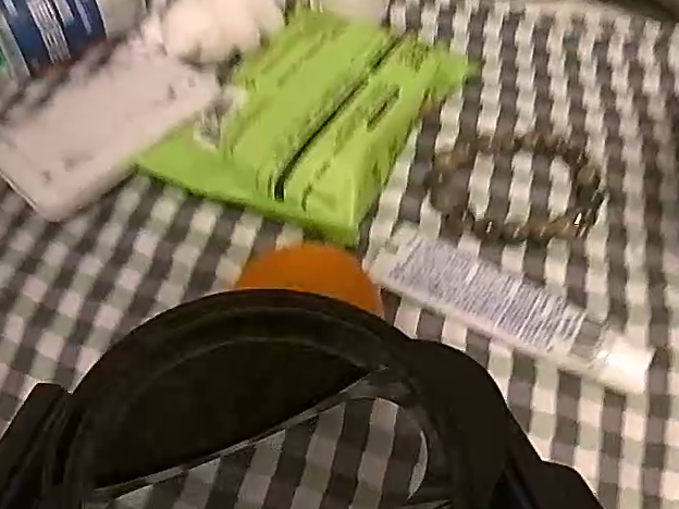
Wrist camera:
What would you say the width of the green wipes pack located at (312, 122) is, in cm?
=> 8.3cm
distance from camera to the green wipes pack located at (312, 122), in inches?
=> 11.0in
